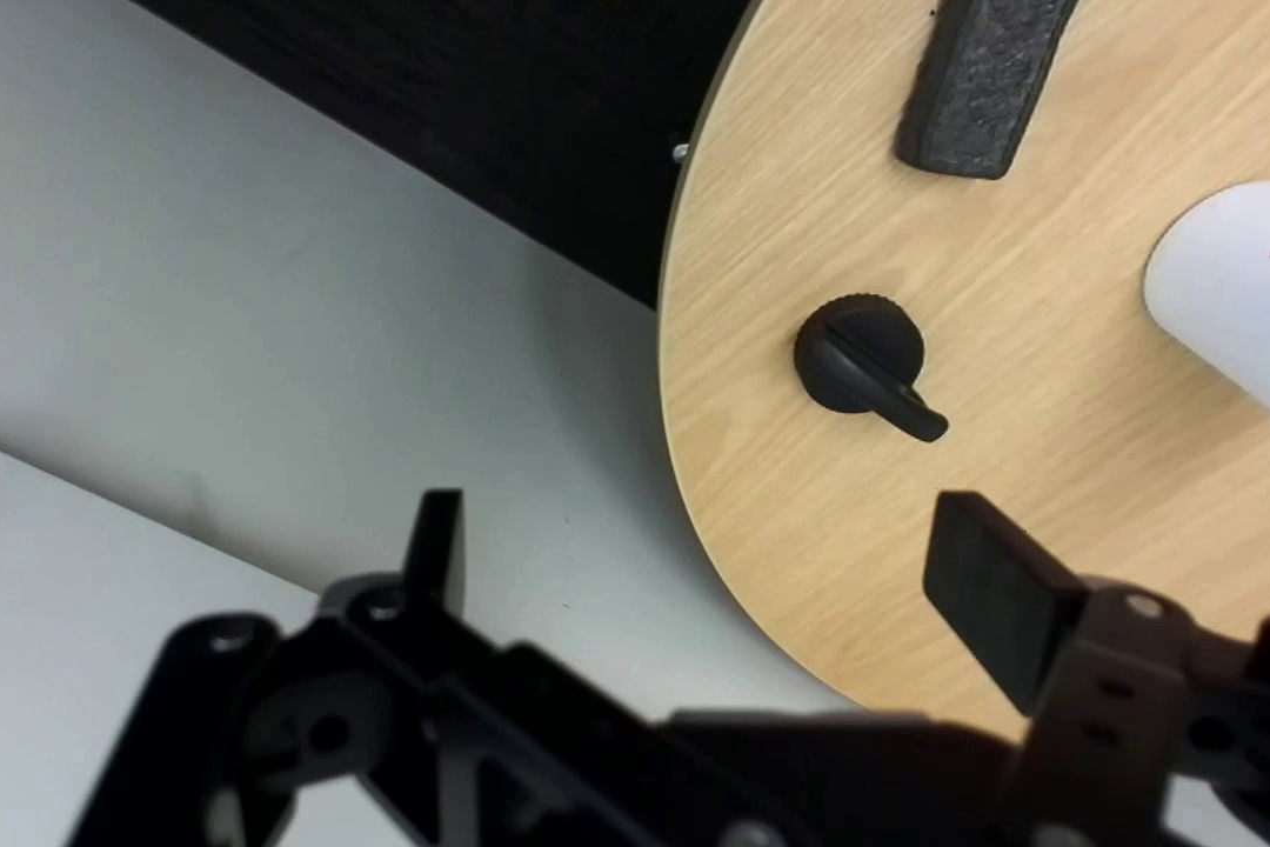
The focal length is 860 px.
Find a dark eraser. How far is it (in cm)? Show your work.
Pixel: (987, 60)
Edges: (922, 60), (1037, 98)
Size in the image = √((1037 - 922)² + (98 - 60)²) = 121 px
True size ≈ 5.5 cm
Depth = focal length · true size / size in the image = 860 · 5.5 / 121 = 39.1 cm
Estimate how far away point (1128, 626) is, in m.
0.111
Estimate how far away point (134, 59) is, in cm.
87.3
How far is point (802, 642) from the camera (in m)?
0.623
